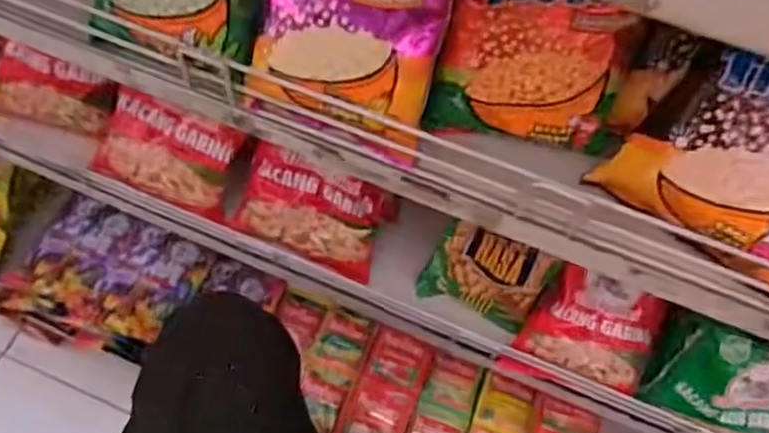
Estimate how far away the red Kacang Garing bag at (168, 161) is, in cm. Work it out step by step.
Edge pixels: (104, 131), (228, 179)
Real span ≈ 13.0 cm
Span in pixels = √((228 − 104)² + (179 − 131)²) = 133 px
Focal length ≈ 650 px
Depth = focal length × real span ÷ span in pixels = 650 × 13.0 ÷ 133 = 63.5 cm
